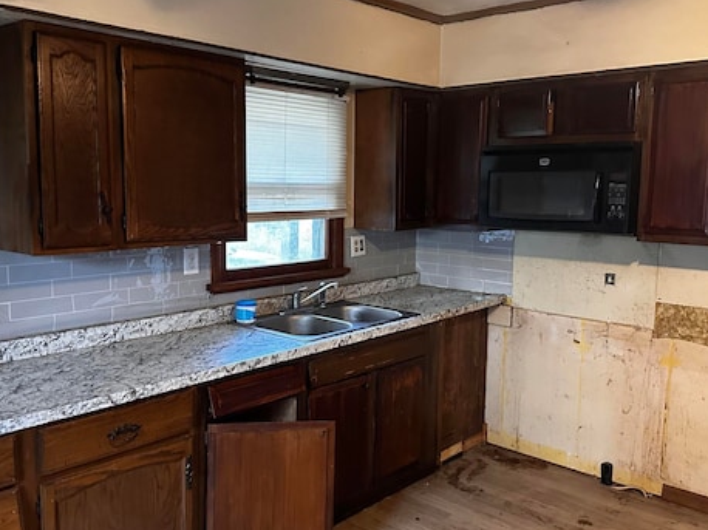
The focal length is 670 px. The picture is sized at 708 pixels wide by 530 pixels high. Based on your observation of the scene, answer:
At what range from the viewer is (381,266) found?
417 cm

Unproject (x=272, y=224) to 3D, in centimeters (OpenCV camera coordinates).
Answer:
(-43, -21, 355)

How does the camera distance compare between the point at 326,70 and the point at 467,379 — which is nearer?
the point at 326,70

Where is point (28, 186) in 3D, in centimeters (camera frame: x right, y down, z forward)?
(-110, -27, 224)

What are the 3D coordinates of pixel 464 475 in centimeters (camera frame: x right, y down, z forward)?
(61, 116, 372)

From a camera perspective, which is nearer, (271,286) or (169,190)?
(169,190)

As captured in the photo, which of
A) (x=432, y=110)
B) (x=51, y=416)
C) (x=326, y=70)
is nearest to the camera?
(x=51, y=416)

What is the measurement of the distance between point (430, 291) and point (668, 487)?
1.66 m

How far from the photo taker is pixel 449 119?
12.7ft

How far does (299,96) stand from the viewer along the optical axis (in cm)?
351

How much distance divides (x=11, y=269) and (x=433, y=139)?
2.35 metres

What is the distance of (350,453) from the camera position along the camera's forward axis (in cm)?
314

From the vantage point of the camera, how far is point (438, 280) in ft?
14.3

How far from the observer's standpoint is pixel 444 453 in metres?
3.84

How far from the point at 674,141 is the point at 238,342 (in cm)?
215

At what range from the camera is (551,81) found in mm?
3463

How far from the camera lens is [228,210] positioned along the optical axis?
9.37 feet

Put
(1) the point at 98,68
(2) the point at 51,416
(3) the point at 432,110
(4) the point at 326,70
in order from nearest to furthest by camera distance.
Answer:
1. (2) the point at 51,416
2. (1) the point at 98,68
3. (4) the point at 326,70
4. (3) the point at 432,110

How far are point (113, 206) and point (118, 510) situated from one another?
3.53ft

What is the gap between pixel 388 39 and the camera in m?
3.48

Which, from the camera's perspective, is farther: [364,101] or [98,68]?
[364,101]

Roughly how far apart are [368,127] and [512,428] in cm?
198

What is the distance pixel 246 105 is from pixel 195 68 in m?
0.53
